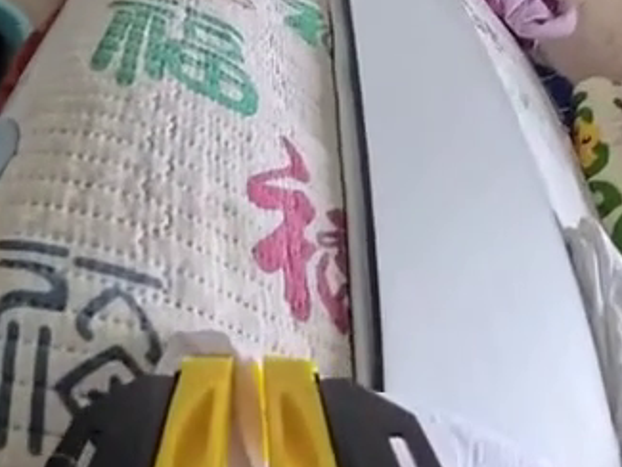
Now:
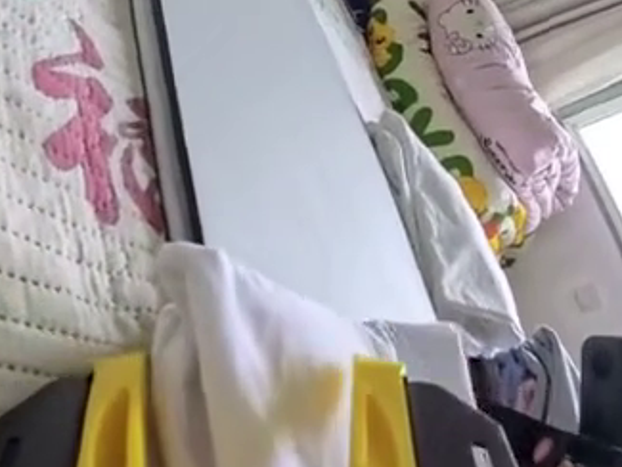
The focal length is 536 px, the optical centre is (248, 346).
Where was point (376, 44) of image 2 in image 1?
[581, 144]
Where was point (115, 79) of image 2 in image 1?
[318, 191]
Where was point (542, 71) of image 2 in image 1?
out of view
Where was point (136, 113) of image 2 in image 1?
[334, 224]
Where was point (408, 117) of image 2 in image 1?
[609, 223]
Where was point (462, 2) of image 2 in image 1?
out of view
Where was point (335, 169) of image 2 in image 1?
[523, 279]
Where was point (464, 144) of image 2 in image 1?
out of view
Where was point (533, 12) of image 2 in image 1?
out of view
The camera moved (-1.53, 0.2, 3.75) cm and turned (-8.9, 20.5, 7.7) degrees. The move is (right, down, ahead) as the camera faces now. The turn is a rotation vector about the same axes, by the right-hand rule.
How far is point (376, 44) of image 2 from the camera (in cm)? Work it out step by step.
In image 1: (581, 144)
Lens distortion: too large to triangulate
Depth by eye ≈ 191.9 cm
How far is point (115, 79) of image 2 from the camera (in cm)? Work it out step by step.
In image 1: (318, 191)
Lens distortion: too large to triangulate
Depth by eye ≈ 28.8 cm
